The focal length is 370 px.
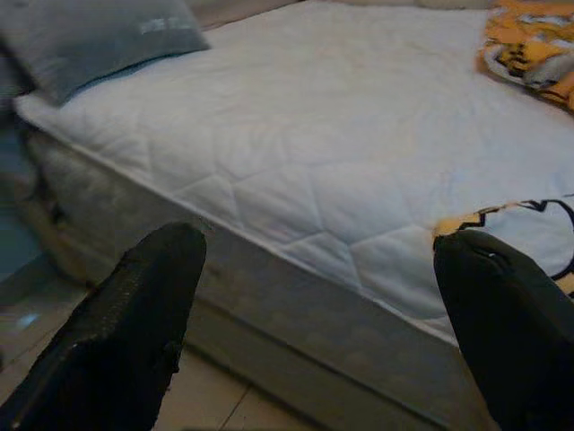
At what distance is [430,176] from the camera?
1.490ft

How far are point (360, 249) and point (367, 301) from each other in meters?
0.068

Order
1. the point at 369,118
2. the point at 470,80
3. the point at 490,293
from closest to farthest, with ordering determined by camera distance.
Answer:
the point at 490,293
the point at 369,118
the point at 470,80

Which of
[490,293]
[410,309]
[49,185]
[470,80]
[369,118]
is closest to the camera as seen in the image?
[490,293]

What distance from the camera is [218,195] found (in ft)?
1.726

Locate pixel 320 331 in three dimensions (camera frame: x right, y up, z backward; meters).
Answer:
(0.045, -0.168, -0.534)

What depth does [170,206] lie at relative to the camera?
56.4cm

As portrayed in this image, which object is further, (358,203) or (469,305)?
(358,203)

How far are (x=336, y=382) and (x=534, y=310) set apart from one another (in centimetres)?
57.7

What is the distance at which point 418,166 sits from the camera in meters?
0.474

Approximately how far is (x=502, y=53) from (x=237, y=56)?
1.835 ft

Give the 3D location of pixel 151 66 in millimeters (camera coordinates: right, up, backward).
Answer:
(-311, 336, -819)

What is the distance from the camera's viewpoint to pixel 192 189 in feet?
1.772

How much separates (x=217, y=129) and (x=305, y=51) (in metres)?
0.418

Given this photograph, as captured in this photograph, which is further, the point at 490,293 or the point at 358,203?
the point at 358,203

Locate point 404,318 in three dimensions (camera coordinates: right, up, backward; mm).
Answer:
(134, -119, -428)

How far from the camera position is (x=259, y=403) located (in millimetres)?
829

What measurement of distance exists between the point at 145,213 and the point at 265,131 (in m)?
0.246

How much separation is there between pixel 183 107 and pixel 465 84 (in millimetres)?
520

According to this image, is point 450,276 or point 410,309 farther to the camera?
point 410,309

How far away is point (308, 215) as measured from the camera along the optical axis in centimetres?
46.4

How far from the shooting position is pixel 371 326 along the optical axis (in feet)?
1.535

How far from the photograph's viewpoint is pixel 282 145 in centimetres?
53.6
